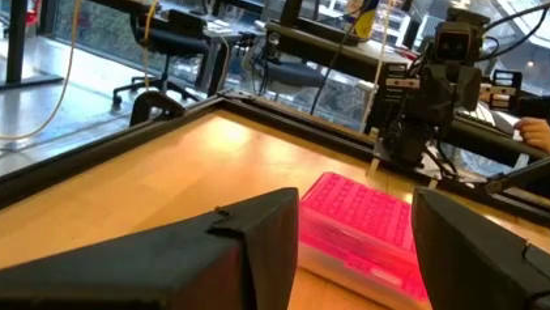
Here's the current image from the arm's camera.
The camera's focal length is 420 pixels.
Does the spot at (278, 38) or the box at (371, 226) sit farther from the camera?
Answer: the spot at (278, 38)
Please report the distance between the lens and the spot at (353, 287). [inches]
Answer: 15.6 in
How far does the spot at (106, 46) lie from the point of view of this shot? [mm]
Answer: 3269 mm
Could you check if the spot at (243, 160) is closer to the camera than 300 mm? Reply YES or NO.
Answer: NO
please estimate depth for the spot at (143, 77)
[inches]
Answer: 119.7 in
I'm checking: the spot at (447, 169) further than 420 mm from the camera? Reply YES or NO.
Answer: YES
